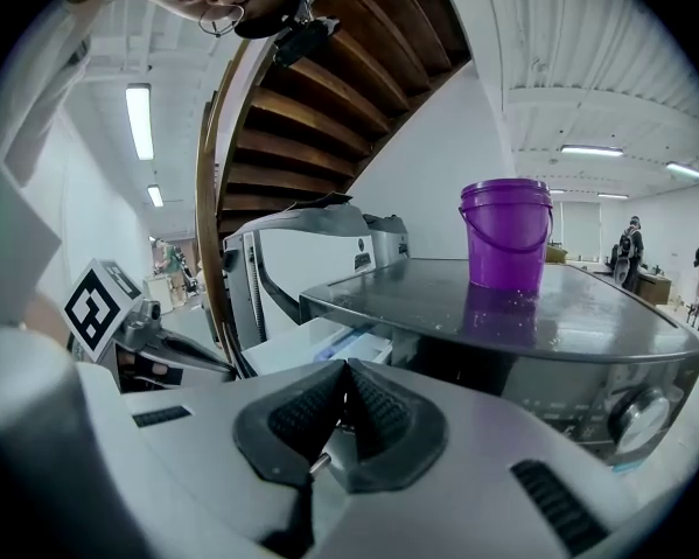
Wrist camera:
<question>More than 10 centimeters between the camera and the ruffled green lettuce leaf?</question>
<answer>I can't answer that: there isn't a ruffled green lettuce leaf in the photo.</answer>
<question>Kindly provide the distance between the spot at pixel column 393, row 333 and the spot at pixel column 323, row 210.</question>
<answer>Around 54.2 centimeters, point to point.</answer>
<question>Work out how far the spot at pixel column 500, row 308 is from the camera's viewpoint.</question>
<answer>About 17.2 centimeters from the camera.</answer>
